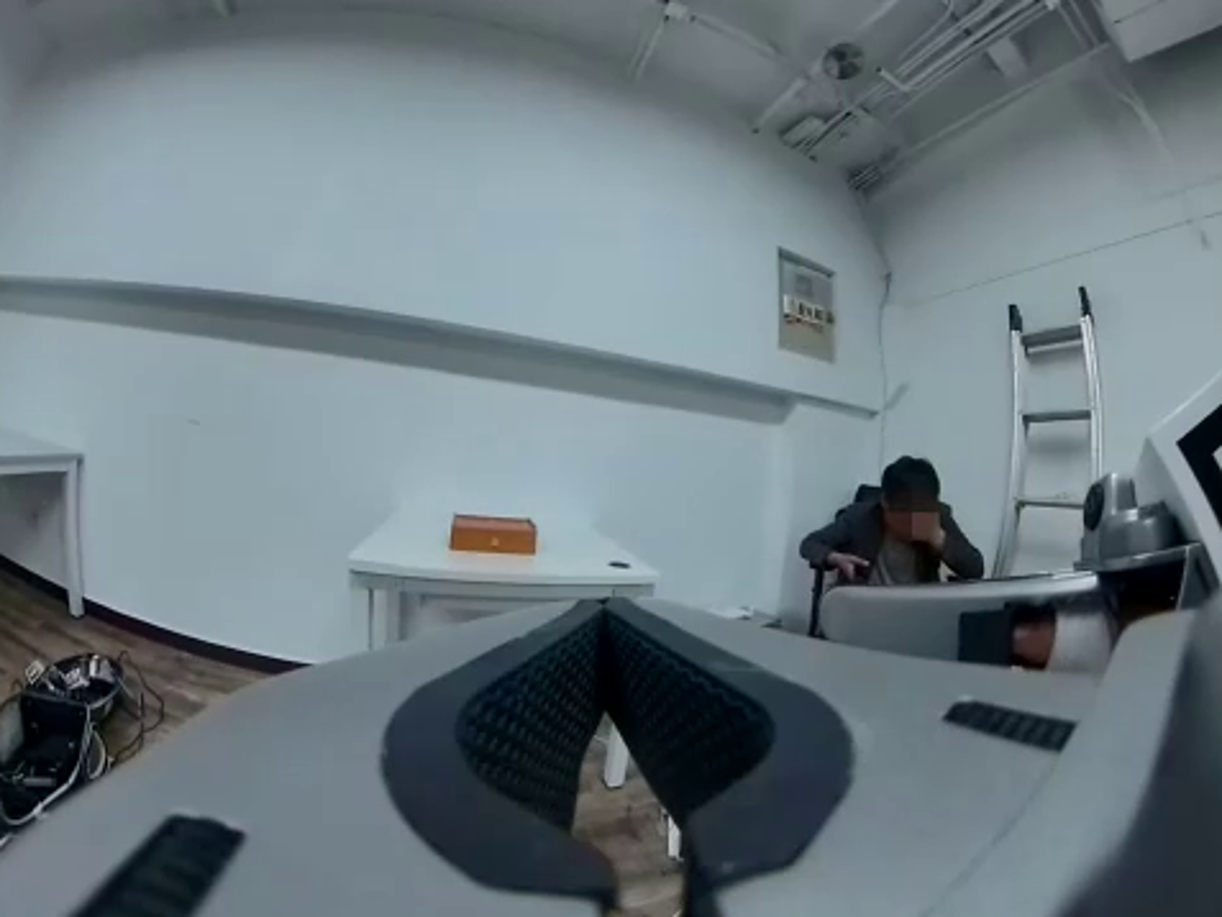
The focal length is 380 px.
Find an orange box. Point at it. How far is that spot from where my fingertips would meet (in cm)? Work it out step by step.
Where the fingertips would meet: pixel (626, 590), depth ≈ 11.0 cm
Orange box: pixel (493, 536), depth ≈ 109.7 cm
Ahead = object depth - fingertip depth = 109.7 - 11.0 = 98.7 cm
Right of the fingertips ≈ -32.5 cm
Down from the fingertips ≈ 31.6 cm
Total distance = √(ahead² + right² + down²) = √(98.7² + (-32.5)² + 31.6²) = 108.6 cm
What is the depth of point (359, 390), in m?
1.400
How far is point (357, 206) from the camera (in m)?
1.288
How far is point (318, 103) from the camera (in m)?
1.231
